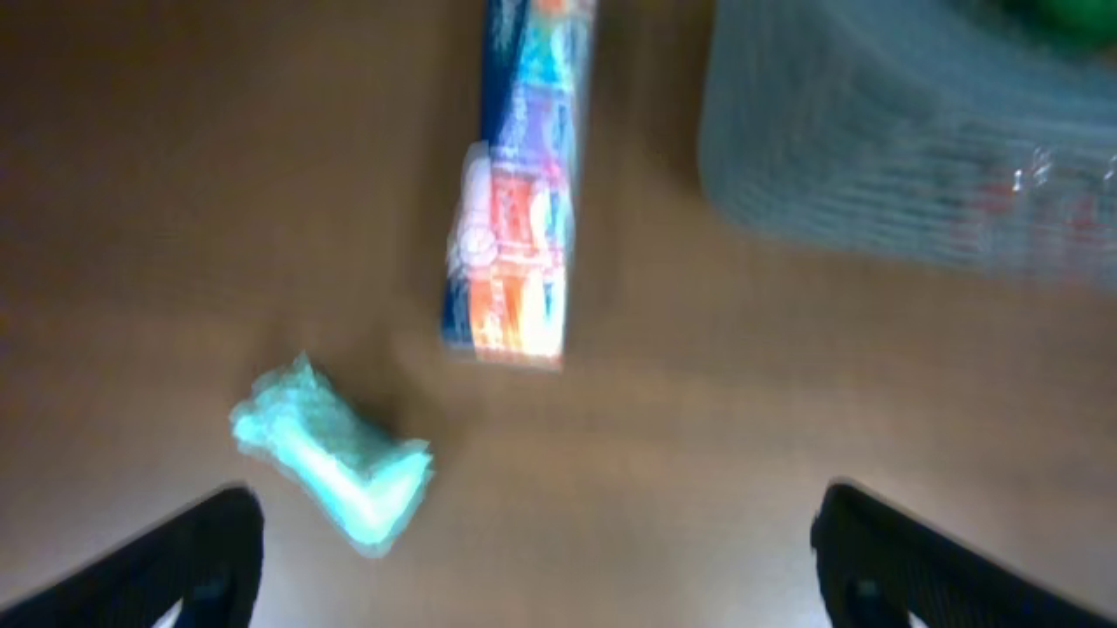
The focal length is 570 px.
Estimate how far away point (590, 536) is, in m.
0.38
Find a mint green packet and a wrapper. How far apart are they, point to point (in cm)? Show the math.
Mint green packet: at (362, 471), depth ≈ 33.9 cm
Wrapper: at (510, 255), depth ≈ 34.0 cm
Gap in the image plane ≈ 15.7 cm
Depth gap = 34.0 - 33.9 = 0.1 cm
Total distance = √(gap in the image plane² + depth gap²) = √(15.7² + 0.1²) = 15.7 cm
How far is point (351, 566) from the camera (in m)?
0.38
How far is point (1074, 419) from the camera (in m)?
0.39
